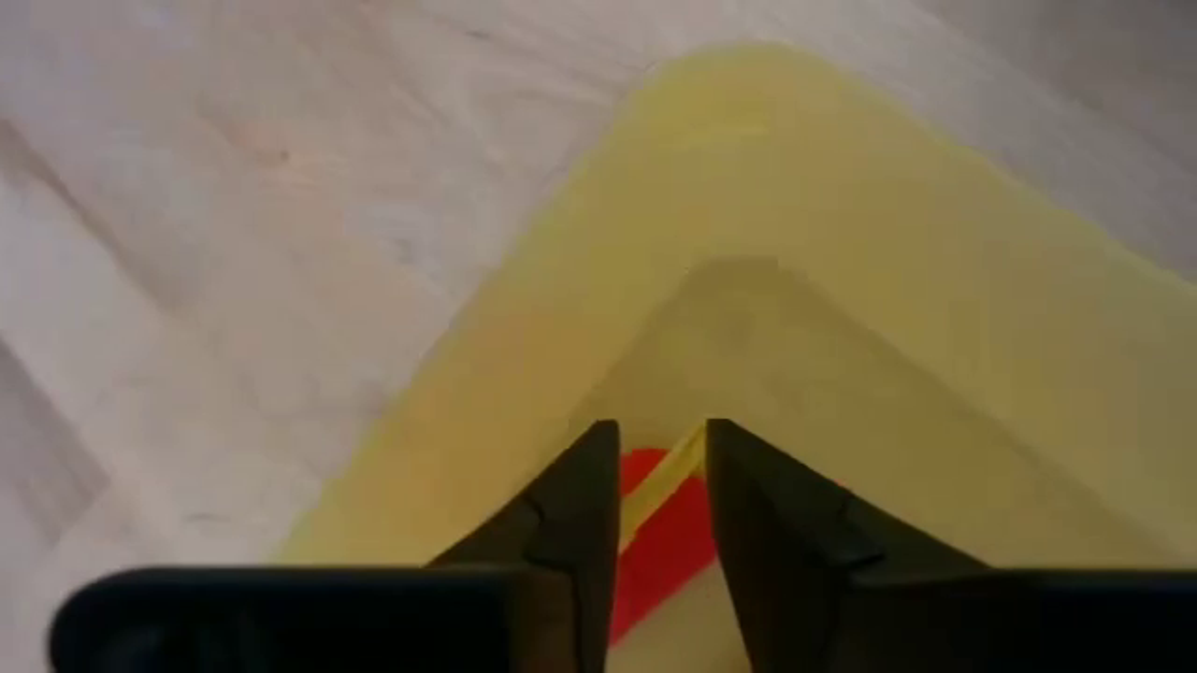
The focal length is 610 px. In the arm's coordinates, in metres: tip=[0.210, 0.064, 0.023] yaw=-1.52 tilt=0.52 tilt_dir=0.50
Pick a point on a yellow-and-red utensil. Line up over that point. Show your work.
Yellow-and-red utensil: at (644, 529)
Where the gripper would land: (683, 430)
Offset right in the image ≈ -0.007 m
Offset up in the image ≈ -0.022 m
Image right, in the arm's axes = (cos(yaw), sin(yaw)) = (cos(-1.52), sin(-1.52)) = (0.051, -0.999)
Image up, in the arm's axes = (-sin(yaw), cos(yaw)) = (0.999, 0.051)
Move = offset right · image right + offset up · image up = -0.007 · (0.051, -0.999) + (-0.022) · (0.999, 0.051) = (-0.022, 0.006) m
Goal = tip + move = (0.210, 0.064) + (-0.022, 0.006) = (0.188, 0.070) m
Length of the move = √((-0.022)² + 0.006²) = 0.023 m
Lined up before moving (within 0.02 m)? 0.023 ≥ 0.02, so no
